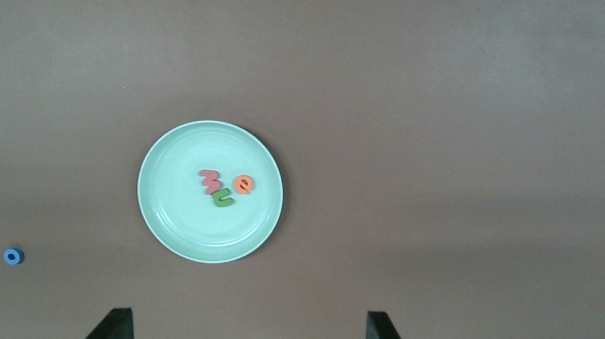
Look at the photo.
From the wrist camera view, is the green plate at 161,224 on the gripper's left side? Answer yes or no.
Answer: yes
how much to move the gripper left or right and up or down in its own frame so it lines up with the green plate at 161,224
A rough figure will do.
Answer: left: 6 inches / down: 2 inches
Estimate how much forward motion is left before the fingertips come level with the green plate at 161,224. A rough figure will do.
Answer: about 16 inches
